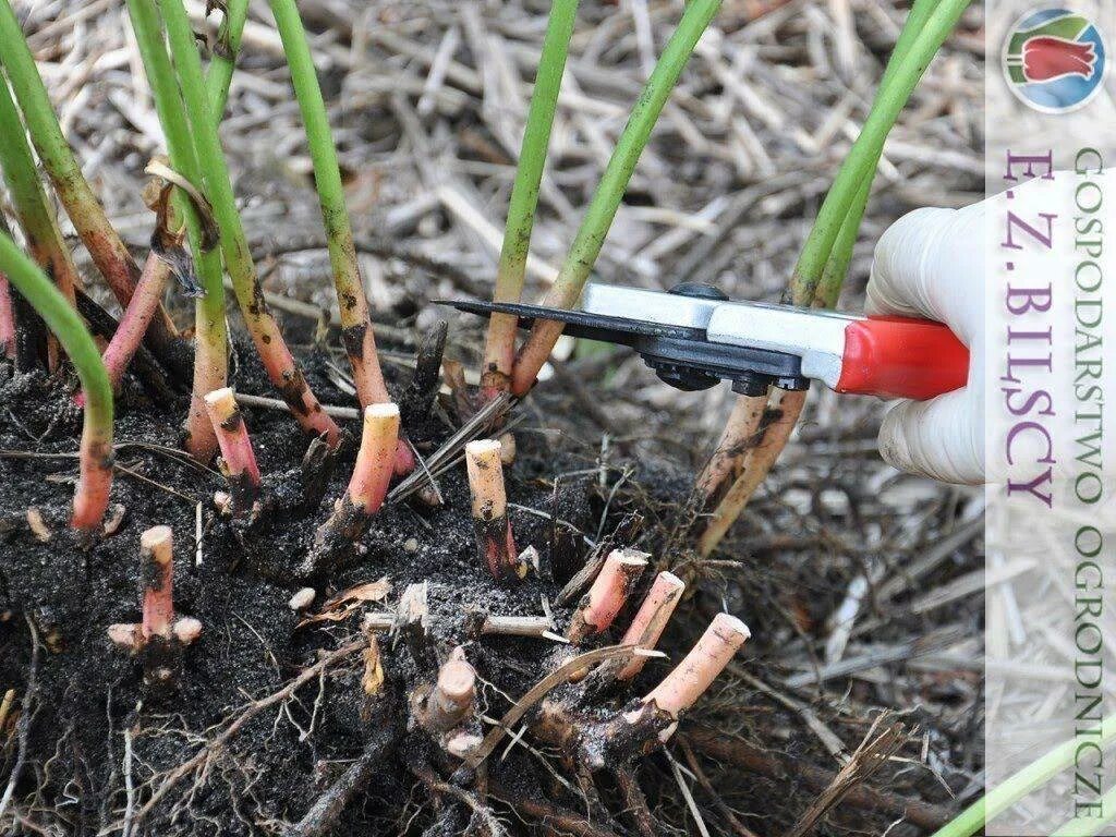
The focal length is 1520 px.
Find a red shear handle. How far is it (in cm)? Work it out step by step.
Position in the image: (901, 359)
Edge pixels: (844, 356), (968, 362)
Size in pixels = √((968 − 844)² + (362 − 356)²) = 124 px
Actual size ≈ 2.8 cm
Depth = focal length × actual size / size in pixels = 1520 × 2.8 / 124 = 34.3 cm
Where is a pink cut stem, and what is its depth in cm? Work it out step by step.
Position in the image: (492, 507)
Edge pixels: (478, 438), (502, 578)
Size in pixels = √((502 − 478)² + (578 − 438)²) = 142 px
Actual size ≈ 3.1 cm
Depth = focal length × actual size / size in pixels = 1520 × 3.1 / 142 = 33.2 cm
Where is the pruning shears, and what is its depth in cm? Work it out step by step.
Position in the image: (757, 340)
Edge pixels: (455, 305), (968, 367)
Size in pixels = √((968 − 455)² + (367 − 305)²) = 517 px
Actual size ≈ 11.5 cm
Depth = focal length × actual size / size in pixels = 1520 × 11.5 / 517 = 33.8 cm
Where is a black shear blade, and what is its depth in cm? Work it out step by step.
Position in the image: (580, 322)
Edge pixels: (437, 301), (703, 339)
Size in pixels = √((703 − 437)² + (339 − 301)²) = 269 px
Actual size ≈ 6.1 cm
Depth = focal length × actual size / size in pixels = 1520 × 6.1 / 269 = 34.5 cm
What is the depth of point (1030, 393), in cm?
33.6
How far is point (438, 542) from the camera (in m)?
0.36
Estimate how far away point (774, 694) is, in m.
0.39
